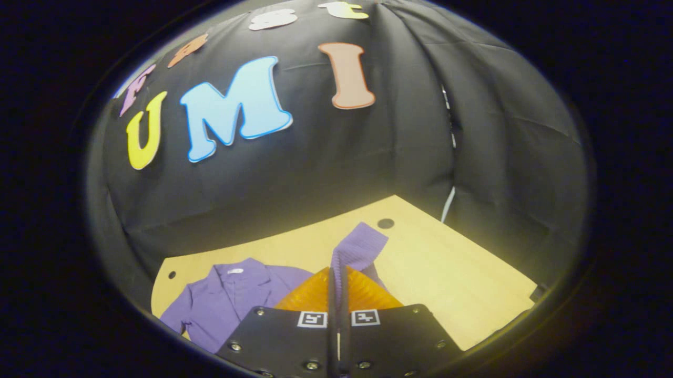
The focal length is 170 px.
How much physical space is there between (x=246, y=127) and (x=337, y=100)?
10.69 inches

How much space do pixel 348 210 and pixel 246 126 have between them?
446 millimetres

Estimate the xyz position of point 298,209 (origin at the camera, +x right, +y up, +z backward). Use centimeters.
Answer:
(-12.7, -5.8, -53.3)

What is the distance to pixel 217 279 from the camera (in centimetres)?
33.7

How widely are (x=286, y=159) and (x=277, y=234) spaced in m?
0.294

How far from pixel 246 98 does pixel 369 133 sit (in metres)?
0.387

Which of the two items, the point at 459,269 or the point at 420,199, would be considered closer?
the point at 459,269

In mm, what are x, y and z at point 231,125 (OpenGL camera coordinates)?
(-299, 215, -370)

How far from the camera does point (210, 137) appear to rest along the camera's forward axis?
1.213ft

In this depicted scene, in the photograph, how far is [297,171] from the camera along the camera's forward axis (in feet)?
1.583

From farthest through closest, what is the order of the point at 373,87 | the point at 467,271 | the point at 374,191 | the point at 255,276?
the point at 374,191, the point at 373,87, the point at 255,276, the point at 467,271

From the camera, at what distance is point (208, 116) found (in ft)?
1.118

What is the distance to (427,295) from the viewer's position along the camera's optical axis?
0.736 ft

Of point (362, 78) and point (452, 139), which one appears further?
point (452, 139)

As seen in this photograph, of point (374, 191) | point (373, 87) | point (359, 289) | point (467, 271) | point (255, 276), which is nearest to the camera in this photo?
point (359, 289)

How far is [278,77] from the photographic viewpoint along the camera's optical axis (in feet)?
1.129

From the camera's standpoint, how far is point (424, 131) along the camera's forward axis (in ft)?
1.650

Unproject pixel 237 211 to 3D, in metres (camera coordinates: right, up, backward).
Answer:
(-0.327, -0.069, -0.484)

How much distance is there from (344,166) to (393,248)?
0.997 ft

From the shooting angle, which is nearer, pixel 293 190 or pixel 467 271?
pixel 467 271

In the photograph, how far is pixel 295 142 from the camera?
17.45 inches

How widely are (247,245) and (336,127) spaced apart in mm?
534

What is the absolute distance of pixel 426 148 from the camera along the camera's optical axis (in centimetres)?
53.0
